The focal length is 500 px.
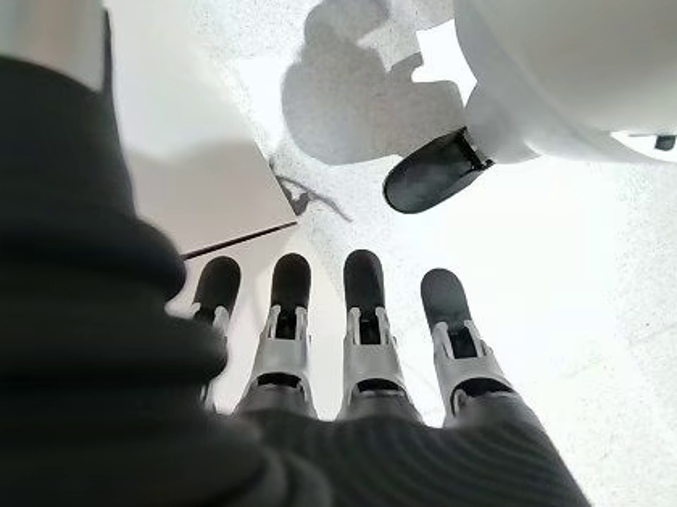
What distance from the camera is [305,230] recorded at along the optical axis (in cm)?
59.7

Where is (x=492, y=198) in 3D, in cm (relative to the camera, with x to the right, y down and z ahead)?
(17.3, -6.4, 58.0)

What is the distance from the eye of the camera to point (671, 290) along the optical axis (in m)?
0.58

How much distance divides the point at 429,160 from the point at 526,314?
198 millimetres

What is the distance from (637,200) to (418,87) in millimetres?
261

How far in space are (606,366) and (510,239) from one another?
15.7cm

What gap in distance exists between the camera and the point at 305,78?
58.5 cm

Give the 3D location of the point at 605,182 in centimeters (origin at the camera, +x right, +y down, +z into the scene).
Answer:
(28.8, -8.1, 57.2)

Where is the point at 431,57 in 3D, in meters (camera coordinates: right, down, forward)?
(0.110, -0.231, 0.574)

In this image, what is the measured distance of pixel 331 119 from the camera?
58.6cm

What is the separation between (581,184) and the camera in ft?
1.88

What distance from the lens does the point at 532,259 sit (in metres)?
0.58

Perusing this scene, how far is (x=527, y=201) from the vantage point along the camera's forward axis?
578 mm

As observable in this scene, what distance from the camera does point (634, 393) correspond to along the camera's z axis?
1.905 feet

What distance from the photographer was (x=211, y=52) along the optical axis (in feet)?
1.92

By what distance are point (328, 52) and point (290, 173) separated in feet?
0.50

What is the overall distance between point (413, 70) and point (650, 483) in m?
0.49

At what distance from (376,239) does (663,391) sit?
322 mm
